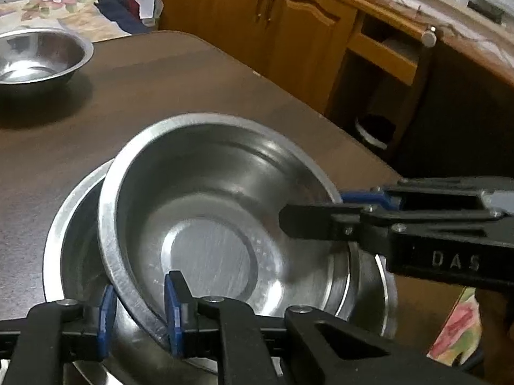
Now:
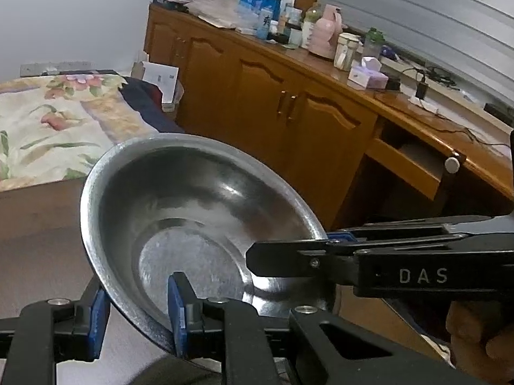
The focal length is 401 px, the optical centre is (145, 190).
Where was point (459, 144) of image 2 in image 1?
[443, 38]
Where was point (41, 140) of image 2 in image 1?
hidden
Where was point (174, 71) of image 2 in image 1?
out of view
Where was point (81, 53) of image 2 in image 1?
out of view
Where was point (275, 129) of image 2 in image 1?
[256, 31]
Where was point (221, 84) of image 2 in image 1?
out of view
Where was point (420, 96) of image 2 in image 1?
out of view
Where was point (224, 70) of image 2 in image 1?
out of view
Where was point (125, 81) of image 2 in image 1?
out of view
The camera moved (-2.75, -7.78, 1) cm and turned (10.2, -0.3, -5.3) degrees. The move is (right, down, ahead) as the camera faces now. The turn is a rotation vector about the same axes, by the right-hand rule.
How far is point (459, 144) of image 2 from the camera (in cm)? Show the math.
In image 1: (443, 38)
Lens distortion: too large to triangulate
Depth: about 99.4 cm
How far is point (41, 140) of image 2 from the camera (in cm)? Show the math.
In image 1: hidden, so can't triangulate
Depth: about 109.3 cm
